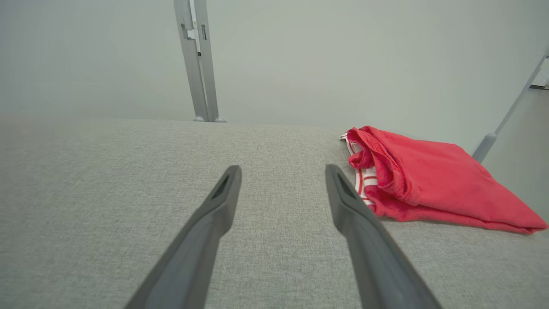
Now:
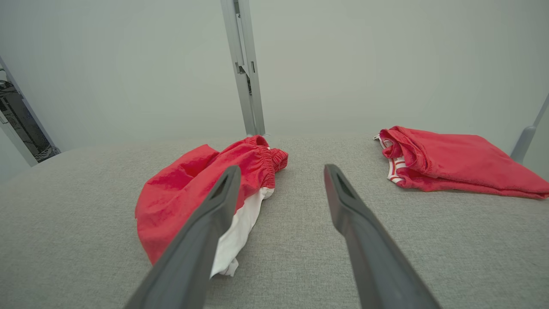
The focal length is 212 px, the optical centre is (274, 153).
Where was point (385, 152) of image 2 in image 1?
[352, 161]
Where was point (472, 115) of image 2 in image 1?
[438, 116]
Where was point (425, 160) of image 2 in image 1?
[403, 181]
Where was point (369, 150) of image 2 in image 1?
[333, 154]
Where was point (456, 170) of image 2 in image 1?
[440, 196]
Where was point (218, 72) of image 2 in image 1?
[158, 34]
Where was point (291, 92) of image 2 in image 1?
[251, 71]
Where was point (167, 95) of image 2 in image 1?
[92, 57]
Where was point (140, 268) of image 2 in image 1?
out of view
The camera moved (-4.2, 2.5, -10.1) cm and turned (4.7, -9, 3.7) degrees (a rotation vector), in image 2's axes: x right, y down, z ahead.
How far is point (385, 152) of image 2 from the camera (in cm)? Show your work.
Same point in image 1: (352, 161)
Lens distortion: small
Corrected for the turn = (352, 161) rotated by (-4.7, 9, -3.7) degrees = (394, 173)
Disparity in y = 173 - 152 = 21 px
Pixels from centre = 173 - 153 = 20 px
Depth = (focal length * move down - pixels from centre * move ahead) / disparity = (212 * 2.5 - 20 * (-10.1)) / 21 = (530 - (-202)) / 21 = 732 / 21 = 34.9 cm
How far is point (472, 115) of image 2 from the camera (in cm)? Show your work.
Same point in image 1: (438, 116)
Lens distortion: too large to triangulate
Depth by eye ~ 69.2 cm
